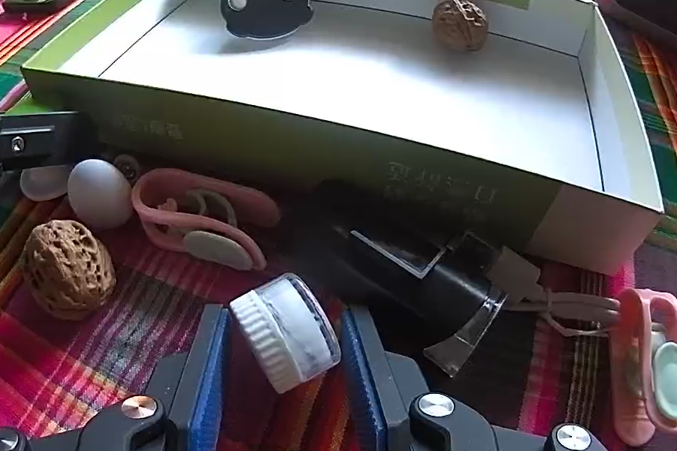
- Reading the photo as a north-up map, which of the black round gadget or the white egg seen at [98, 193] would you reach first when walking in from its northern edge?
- the black round gadget
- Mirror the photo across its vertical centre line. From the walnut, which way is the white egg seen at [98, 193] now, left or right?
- right
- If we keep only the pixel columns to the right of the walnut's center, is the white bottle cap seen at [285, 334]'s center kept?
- no
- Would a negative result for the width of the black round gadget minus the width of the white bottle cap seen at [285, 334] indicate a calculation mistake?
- yes
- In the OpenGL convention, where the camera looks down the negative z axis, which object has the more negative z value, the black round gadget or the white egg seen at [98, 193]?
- the black round gadget
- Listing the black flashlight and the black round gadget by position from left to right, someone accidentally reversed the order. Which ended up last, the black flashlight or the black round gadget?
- the black round gadget
